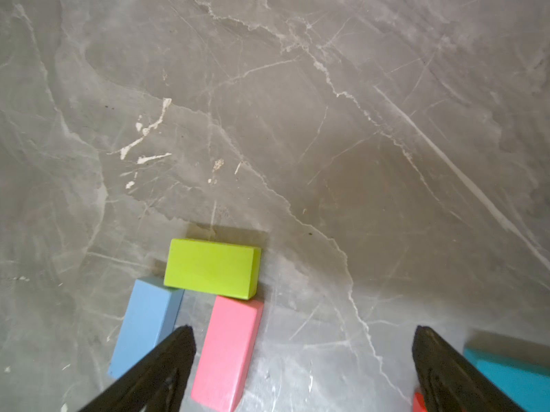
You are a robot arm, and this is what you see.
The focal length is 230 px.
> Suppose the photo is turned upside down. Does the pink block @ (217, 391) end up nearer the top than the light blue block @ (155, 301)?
yes
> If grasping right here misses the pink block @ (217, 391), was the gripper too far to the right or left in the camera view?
right
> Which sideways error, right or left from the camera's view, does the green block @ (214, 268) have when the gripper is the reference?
left
